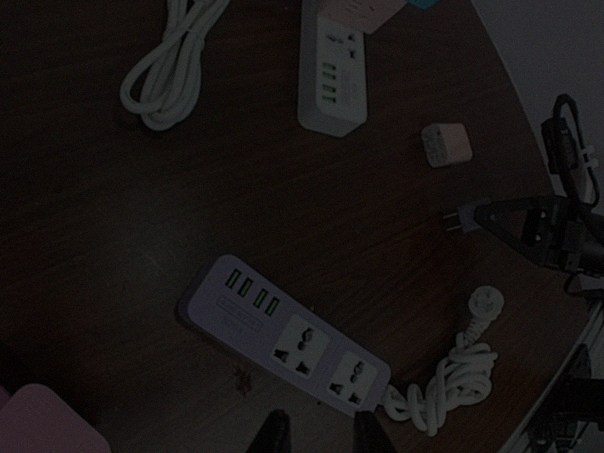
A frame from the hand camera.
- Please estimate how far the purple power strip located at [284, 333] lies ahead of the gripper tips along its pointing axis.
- ~0.134 m
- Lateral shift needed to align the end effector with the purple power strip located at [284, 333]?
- 0.024 m to the left
